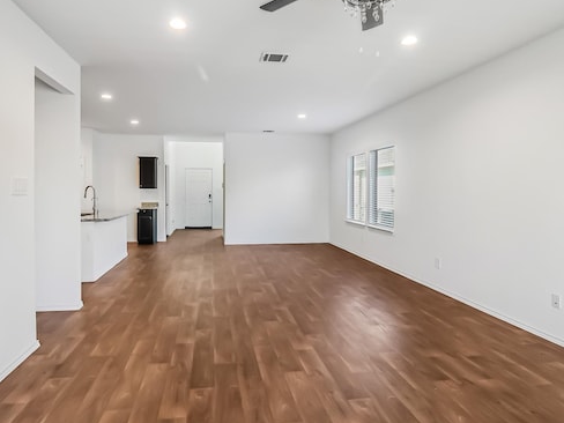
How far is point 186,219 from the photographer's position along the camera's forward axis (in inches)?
482

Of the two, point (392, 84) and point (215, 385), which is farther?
point (392, 84)

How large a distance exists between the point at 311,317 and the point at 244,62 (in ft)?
8.60

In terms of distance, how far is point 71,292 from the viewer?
3.68 m

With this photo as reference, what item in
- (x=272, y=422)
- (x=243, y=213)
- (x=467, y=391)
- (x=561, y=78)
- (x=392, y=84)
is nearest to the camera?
(x=272, y=422)

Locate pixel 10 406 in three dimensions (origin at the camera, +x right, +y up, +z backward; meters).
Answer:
(-1.53, -1.09, -2.04)

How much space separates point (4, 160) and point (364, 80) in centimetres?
368

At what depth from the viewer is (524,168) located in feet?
11.2

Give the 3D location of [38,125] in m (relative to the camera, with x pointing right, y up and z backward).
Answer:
(-2.37, 0.84, -3.53)

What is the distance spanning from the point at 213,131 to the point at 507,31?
231 inches

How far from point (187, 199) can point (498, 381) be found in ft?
35.8

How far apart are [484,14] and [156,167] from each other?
287 inches

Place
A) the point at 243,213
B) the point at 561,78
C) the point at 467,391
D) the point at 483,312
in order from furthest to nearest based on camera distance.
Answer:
the point at 243,213 → the point at 483,312 → the point at 561,78 → the point at 467,391

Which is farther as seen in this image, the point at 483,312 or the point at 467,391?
the point at 483,312

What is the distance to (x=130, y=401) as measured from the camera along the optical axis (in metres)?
2.10

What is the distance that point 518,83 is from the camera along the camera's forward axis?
345 centimetres

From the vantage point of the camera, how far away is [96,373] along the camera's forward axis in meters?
2.41

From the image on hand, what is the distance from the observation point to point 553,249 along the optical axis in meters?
3.14

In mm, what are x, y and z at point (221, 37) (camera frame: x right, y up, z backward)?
(-517, 1474, -3130)

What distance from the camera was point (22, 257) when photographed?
8.58 feet

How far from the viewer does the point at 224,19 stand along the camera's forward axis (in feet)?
9.17

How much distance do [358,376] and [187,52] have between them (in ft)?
10.1

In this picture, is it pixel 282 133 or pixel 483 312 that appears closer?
pixel 483 312
